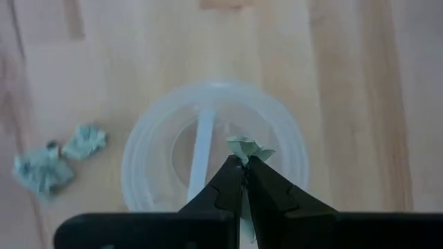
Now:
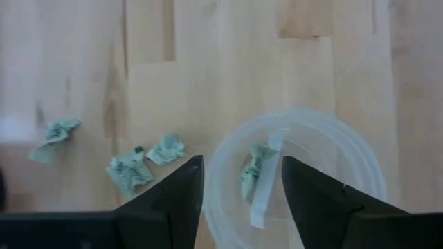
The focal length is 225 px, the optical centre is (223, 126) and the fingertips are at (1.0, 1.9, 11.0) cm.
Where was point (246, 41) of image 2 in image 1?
[165, 12]
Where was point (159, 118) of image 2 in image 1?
[72, 107]
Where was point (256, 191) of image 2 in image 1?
[190, 172]
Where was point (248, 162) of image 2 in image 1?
[178, 144]
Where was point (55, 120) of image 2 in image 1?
out of view
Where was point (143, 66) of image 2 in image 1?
[43, 45]
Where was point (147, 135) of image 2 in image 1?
[60, 127]
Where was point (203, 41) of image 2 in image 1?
[115, 13]
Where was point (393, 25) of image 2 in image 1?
out of view
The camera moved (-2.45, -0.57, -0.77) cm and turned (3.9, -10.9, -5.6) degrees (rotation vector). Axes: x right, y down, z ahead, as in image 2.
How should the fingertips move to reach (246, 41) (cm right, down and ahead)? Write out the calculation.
In image 1: (165, 12)
Lens distortion: small
Without the rotation = (165, 12) rotated by (-3.9, 10.9, 5.6) degrees = (220, 30)
Shift in x = 220 - 246 = -26 px
Pixels from centre = 220 - 223 = -3 px
Depth = (focal length * move right - pixels from centre * move ahead) / shift = (225 * (-2.45) - (-3) * (-0.77)) / (-26) = (-551.25 - 2.31) / (-26) = -553.56 / (-26) = 21.3 cm
Right of the camera = (x - centre x) * depth / focal length = (246 - 223) * 21.3 / 225 = 2.2 cm
Down from the camera = (y - centre y) * depth / focal length = (41 - 126) * 21.3 / 225 = -8.0 cm
Offset = (right, down, depth) - fingertips = (2.2, -8.0, 21.3) - (1.0, 1.9, 11.0) = (1.2, -9.9, 10.3) cm
Between the fingers? no
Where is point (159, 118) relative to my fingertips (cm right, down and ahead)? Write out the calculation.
In image 1: (72, 107)
Lens distortion: small
Without the rotation = (72, 107) rotated by (-3.9, 10.9, 5.6) degrees = (130, 112)
Shift in x = 130 - 159 = -29 px
Pixels from centre = 130 - 223 = -93 px
Depth = (focal length * move right - pixels from centre * move ahead) / shift = (225 * (-2.45) - (-93) * (-0.77)) / (-29) = (-551.25 - 71.61) / (-29) = -622.86 / (-29) = 21.5 cm
Right of the camera = (x - centre x) * depth / focal length = (159 - 223) * 21.5 / 225 = -6.1 cm
Down from the camera = (y - centre y) * depth / focal length = (118 - 126) * 21.5 / 225 = -0.8 cm
Offset = (right, down, depth) - fingertips = (-6.1, -0.8, 21.5) - (1.0, 1.9, 11.0) = (-7.1, -2.7, 10.5) cm
Between the fingers? no
